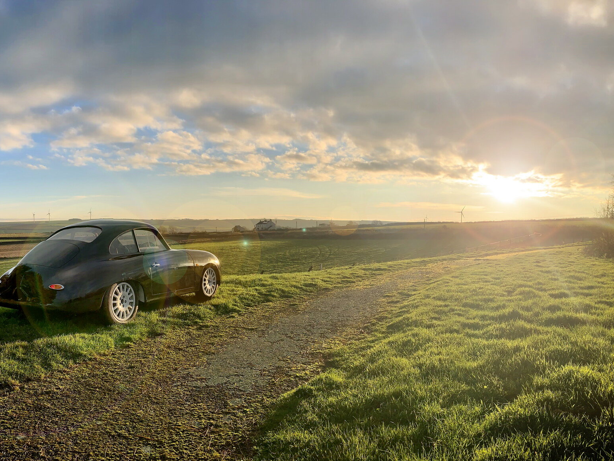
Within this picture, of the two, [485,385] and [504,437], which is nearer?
[504,437]

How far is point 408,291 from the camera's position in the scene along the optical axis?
13315 millimetres

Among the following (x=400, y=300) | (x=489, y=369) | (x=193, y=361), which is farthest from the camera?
(x=400, y=300)

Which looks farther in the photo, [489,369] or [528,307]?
[528,307]

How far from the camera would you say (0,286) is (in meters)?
7.01

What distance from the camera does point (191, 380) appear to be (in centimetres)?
533

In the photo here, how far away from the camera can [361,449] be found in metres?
3.34

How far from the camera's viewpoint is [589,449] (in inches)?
123

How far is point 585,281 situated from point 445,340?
30.3 ft

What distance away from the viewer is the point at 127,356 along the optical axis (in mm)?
6199

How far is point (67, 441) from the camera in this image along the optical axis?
3661 mm

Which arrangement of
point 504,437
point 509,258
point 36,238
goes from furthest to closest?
point 36,238 → point 509,258 → point 504,437

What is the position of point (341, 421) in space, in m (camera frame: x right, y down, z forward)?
(0.36, 2.05, 3.99)

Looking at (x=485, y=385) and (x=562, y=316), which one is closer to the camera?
(x=485, y=385)

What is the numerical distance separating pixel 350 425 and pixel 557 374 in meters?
2.74

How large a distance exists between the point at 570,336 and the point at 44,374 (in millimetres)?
8333

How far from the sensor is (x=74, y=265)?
6.70m

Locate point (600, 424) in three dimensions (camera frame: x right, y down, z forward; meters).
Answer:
(2.64, 1.75, 3.39)

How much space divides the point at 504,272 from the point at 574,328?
1023cm

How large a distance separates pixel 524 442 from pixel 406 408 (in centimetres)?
120

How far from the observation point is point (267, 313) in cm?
987

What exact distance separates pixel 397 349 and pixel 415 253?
3124 centimetres

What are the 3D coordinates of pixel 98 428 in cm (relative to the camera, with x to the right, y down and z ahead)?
(-221, 210, 391)
